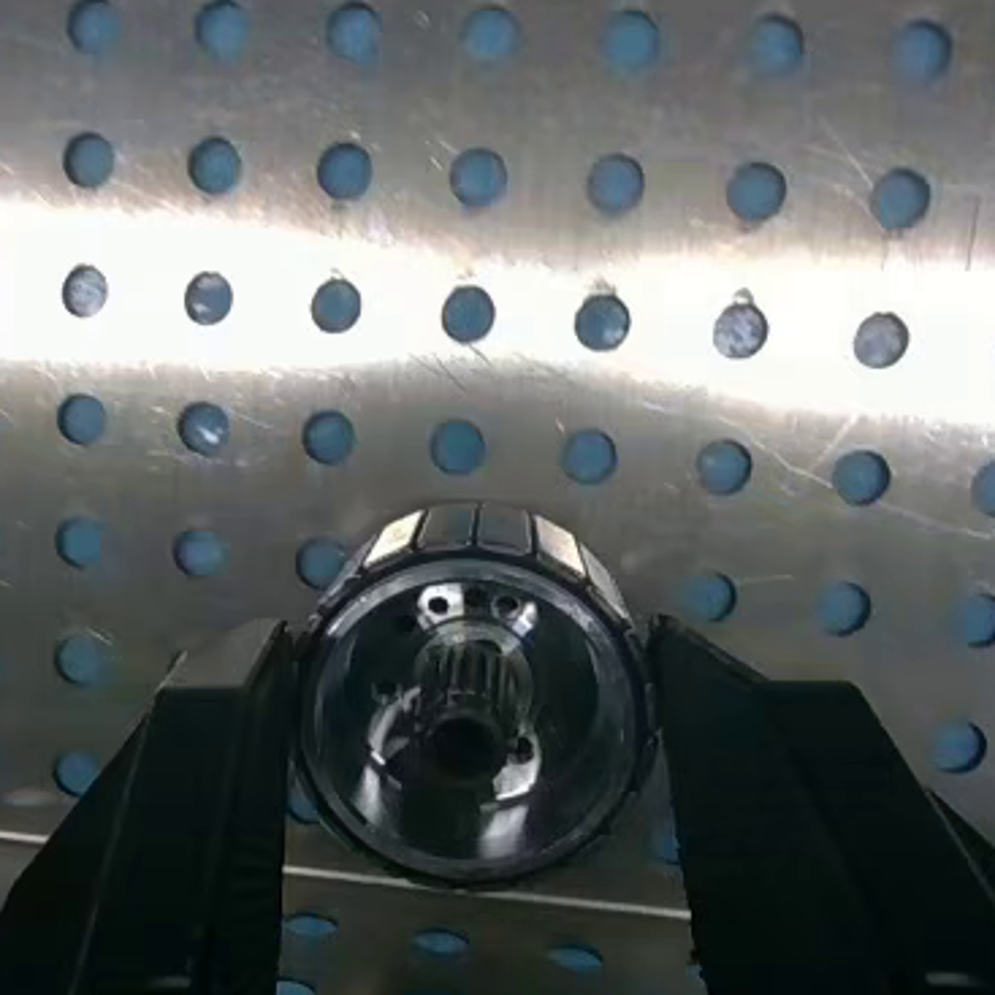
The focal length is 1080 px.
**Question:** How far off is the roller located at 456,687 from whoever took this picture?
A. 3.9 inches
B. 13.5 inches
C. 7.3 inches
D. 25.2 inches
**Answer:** A. 3.9 inches

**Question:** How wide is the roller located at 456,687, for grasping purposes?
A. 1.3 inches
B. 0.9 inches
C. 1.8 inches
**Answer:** A. 1.3 inches

